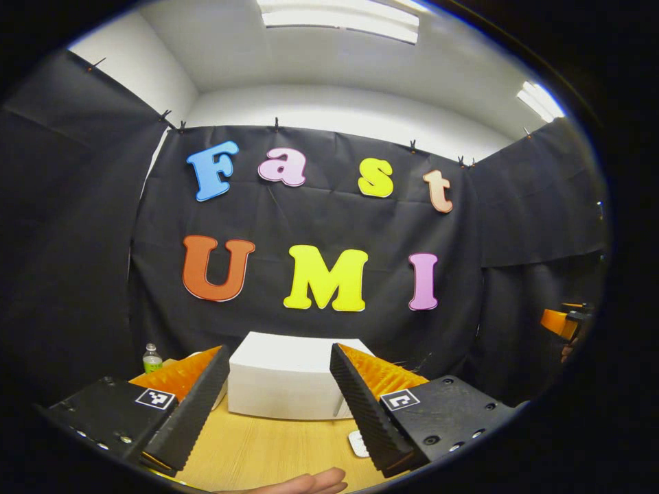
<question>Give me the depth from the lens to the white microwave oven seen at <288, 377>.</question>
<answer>Roughly 15.9 inches from the viewpoint.</answer>
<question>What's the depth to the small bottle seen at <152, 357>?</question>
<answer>Roughly 14.4 inches.</answer>
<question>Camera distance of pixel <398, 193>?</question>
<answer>That's 40.1 inches.</answer>
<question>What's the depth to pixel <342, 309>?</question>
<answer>Approximately 33.0 inches.</answer>
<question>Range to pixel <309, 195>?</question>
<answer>Maybe 36.5 inches.</answer>
